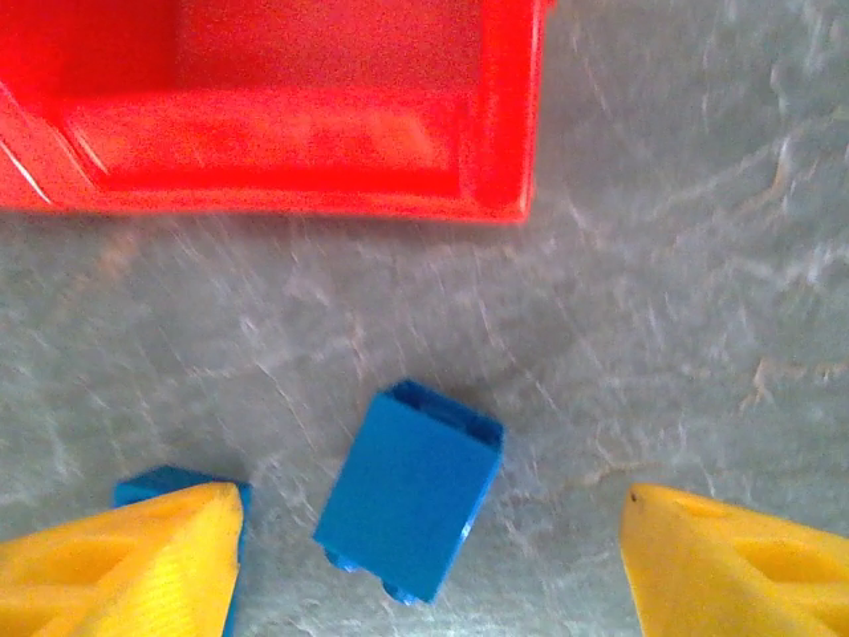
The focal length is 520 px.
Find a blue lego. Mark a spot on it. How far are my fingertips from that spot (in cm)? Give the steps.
Where the fingertips would meet: at (431, 509), depth ≈ 9.3 cm
Blue lego: at (414, 481), depth ≈ 11.6 cm
Ahead = object depth - fingertip depth = 11.6 - 9.3 = 2.3 cm
Right of the fingertips ≈ -0.4 cm
Down from the fingertips ≈ 0.2 cm
Distance = √(ahead² + right² + down²) = √(2.3² + (-0.4)² + 0.2²) = 2.3 cm
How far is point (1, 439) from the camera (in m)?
0.172
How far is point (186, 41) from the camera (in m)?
0.159
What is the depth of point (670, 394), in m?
0.137
